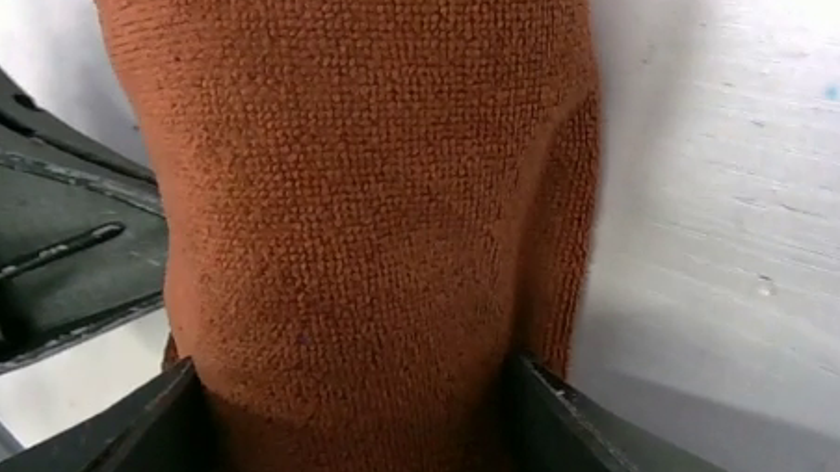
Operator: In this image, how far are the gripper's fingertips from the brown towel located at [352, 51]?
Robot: 7.0 cm
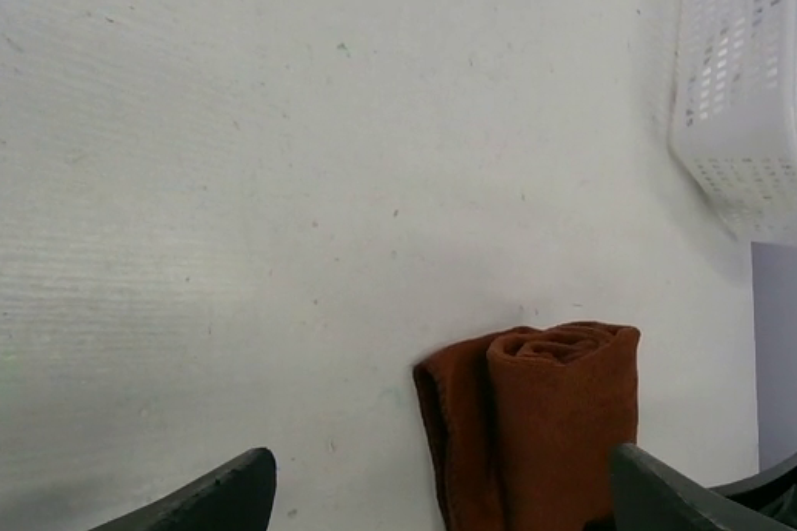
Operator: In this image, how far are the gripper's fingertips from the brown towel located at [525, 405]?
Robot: 12.3 cm
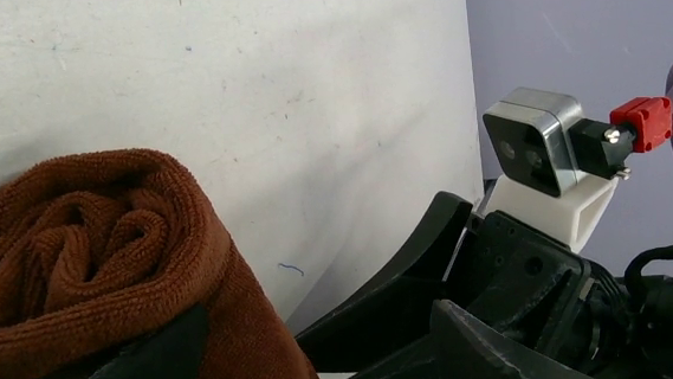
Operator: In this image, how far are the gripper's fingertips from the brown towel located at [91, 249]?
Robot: 6.8 cm
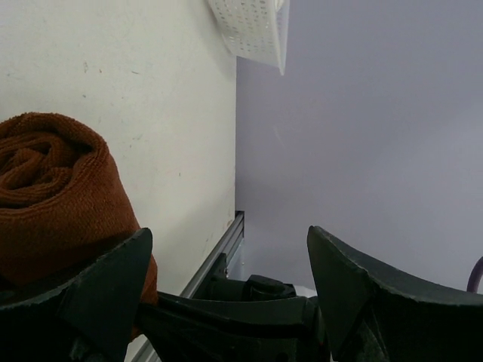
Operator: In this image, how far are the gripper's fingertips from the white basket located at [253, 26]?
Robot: 38.0 cm
